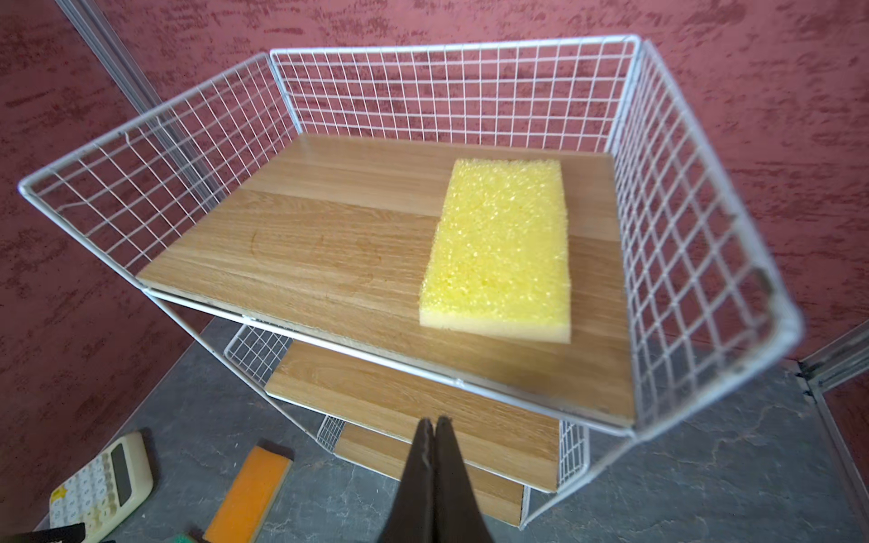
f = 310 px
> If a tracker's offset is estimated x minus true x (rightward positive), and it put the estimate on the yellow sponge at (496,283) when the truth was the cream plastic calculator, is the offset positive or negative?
positive
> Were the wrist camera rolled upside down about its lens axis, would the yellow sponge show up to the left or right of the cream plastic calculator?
left
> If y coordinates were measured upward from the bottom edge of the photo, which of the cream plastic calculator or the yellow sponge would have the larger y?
the yellow sponge
